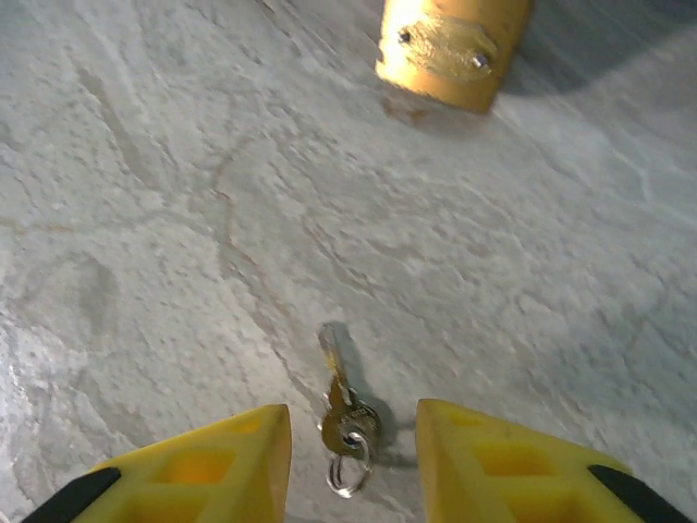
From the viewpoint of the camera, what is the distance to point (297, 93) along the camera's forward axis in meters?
0.116

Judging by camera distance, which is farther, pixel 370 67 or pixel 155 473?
pixel 370 67

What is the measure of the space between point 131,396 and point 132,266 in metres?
0.038

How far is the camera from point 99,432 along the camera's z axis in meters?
0.125

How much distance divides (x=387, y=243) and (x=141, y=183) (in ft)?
0.247

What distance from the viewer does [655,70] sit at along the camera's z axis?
99 mm

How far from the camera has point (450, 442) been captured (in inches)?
2.80

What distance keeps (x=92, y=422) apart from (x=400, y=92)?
5.10 inches

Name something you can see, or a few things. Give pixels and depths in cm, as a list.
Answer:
- tiny key [346,408]: 11.1 cm

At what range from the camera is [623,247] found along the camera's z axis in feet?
0.327

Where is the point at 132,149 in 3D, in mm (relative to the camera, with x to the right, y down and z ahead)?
(-65, -33, 126)

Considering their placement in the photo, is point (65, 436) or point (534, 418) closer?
point (534, 418)

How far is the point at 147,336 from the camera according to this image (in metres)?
0.124

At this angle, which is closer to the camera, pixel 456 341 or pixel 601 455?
pixel 601 455

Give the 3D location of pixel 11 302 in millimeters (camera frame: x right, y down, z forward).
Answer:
(-108, 13, 133)

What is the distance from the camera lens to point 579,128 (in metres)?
0.102

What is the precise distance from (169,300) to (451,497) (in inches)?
3.64

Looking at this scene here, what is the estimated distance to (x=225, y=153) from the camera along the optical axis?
120mm
